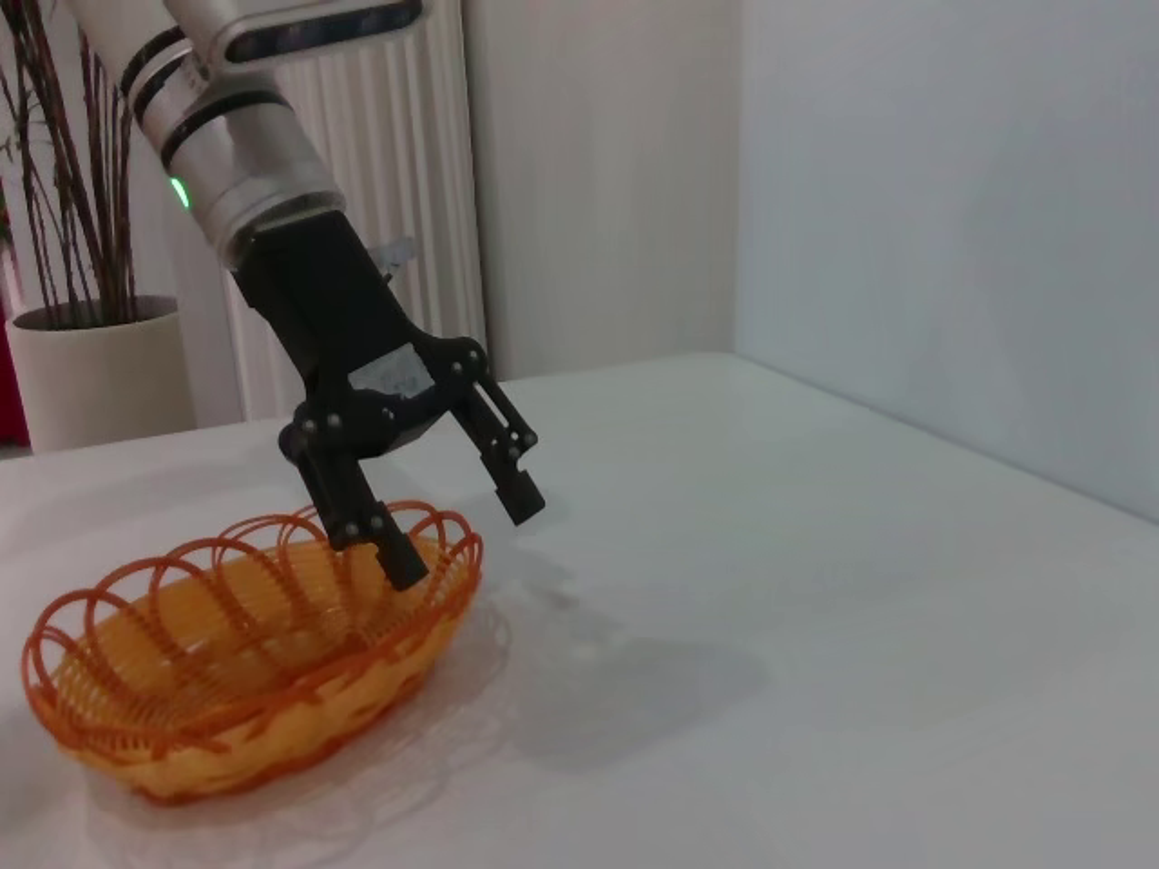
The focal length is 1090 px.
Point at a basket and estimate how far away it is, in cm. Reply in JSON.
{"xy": [256, 656], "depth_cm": 43.4}
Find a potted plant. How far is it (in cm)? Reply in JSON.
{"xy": [98, 353], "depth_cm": 190.9}
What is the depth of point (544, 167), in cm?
140.6
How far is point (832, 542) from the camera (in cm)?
52.4
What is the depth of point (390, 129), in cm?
158.7
